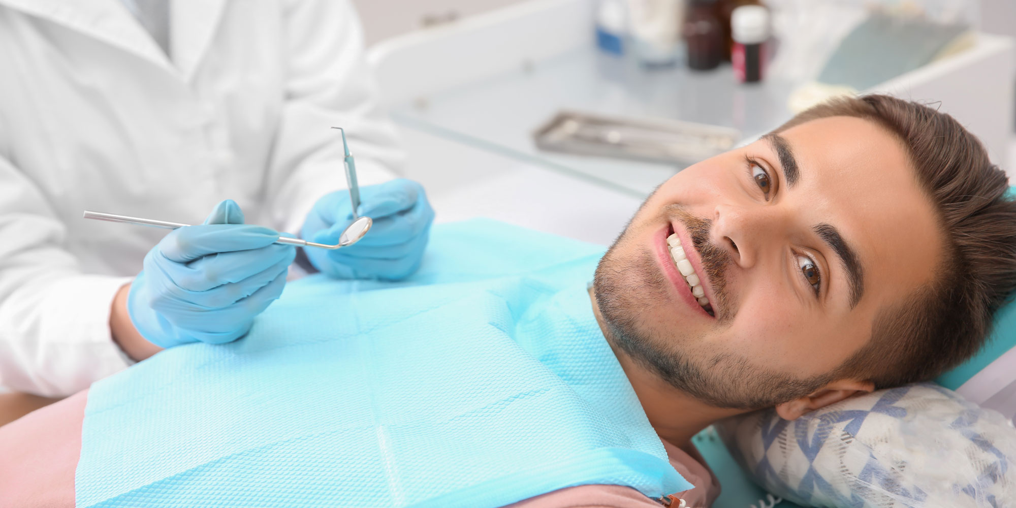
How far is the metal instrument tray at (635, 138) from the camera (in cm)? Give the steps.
Edge pixels: (538, 127), (729, 148)
Actual size: about 14.1 cm
Size in the image = sqrt((729 - 538)^2 + (148 - 127)^2) = 192 px
Focal length: about 1560 px
Distance from the camera = focal length * actual size / size in the image = 1560 * 14.1 / 192 = 114.6 cm
